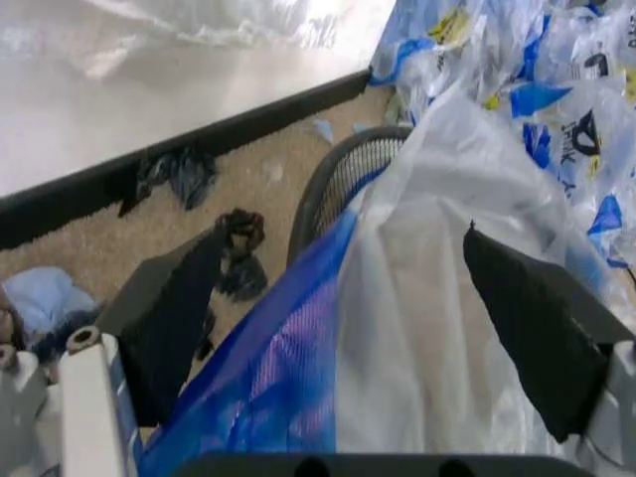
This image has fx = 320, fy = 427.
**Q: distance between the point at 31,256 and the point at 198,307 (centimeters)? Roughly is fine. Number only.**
34

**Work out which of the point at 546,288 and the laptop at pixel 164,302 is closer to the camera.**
Not in the image.

